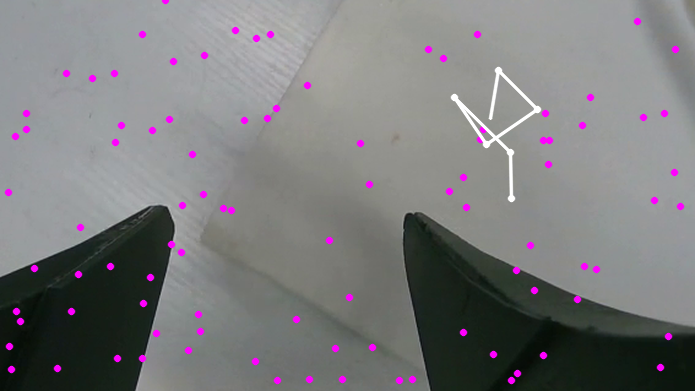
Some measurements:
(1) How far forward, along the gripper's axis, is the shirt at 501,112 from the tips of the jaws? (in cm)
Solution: Along where the gripper points, the separation between its tips and the shirt at 501,112 is 6.9 centimetres.
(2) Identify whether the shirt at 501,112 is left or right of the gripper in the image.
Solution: To line up with the shirt at 501,112, the gripper must shift right.
